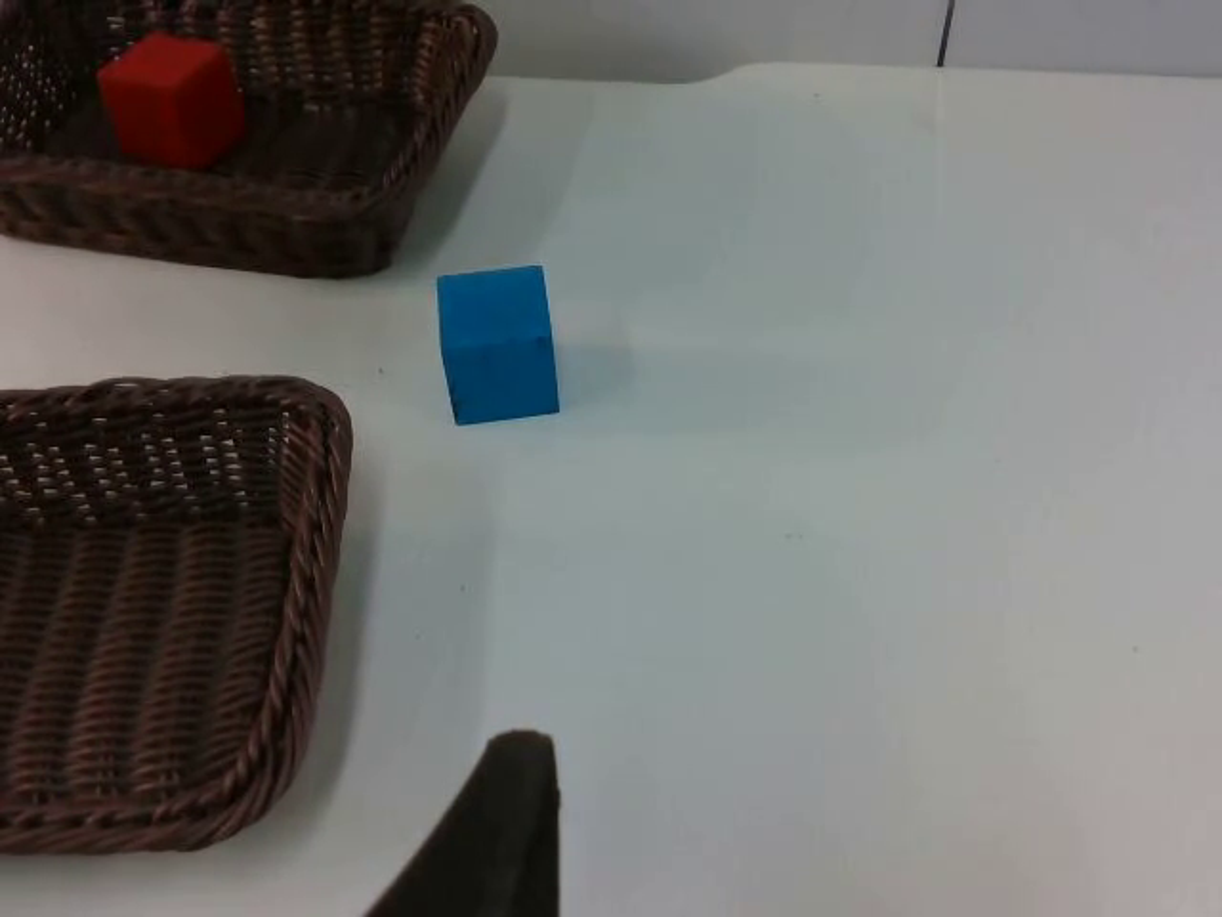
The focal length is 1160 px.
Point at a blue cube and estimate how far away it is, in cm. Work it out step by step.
Pixel: (499, 344)
Endpoints: (487, 269), (506, 419)
Size in pixels = sqrt((506 - 487)^2 + (419 - 269)^2) = 151 px
Physical size: about 6.8 cm
Distance from the camera = focal length * physical size / size in pixels = 1160 * 6.8 / 151 = 52.2 cm
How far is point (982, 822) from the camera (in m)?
0.403
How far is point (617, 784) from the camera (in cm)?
41.7
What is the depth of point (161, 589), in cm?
46.7
